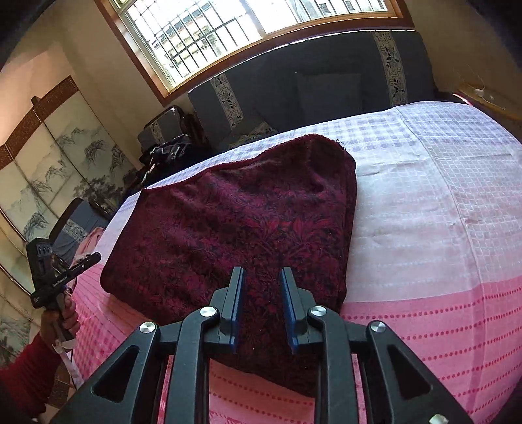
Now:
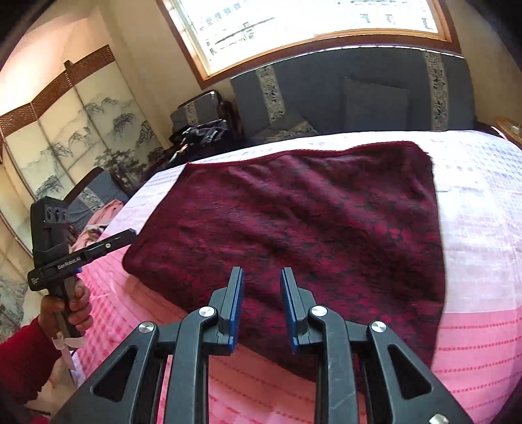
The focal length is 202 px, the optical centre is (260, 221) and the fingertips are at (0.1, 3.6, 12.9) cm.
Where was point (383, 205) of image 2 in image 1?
[282, 202]
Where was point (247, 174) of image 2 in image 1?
[182, 194]
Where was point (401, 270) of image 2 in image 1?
[289, 259]
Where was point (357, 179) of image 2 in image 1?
[263, 182]
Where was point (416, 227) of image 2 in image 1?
[309, 217]
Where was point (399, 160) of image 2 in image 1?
[301, 156]
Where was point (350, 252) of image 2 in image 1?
[246, 249]
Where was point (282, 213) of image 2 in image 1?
[200, 225]
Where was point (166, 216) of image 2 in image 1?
[128, 238]
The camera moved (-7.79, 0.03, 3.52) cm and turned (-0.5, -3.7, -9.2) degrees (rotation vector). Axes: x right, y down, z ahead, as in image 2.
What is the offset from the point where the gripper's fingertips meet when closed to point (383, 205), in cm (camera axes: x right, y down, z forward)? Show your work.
In image 1: (282, 202)
Lens distortion: too large to triangulate
Depth ≈ 16.1 cm
Right of the camera ≈ 11.4 cm
Down from the camera ≈ -1.5 cm
Offset = (right, down, depth) - fingertips = (11.4, -1.5, 16.1) - (0.1, 3.6, 12.9) = (11.3, -5.1, 3.2) cm
Would closing now pinch that exact spot? no
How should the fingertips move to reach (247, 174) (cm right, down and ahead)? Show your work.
In image 1: (182, 194)
Lens distortion: too large to triangulate
Depth ≈ 27.9 cm
Right of the camera ≈ -1.8 cm
Down from the camera ≈ -6.7 cm
Offset = (right, down, depth) - fingertips = (-1.8, -6.7, 27.9) - (0.1, 3.6, 12.9) = (-1.9, -10.3, 15.0) cm
Would closing now pinch that exact spot? no
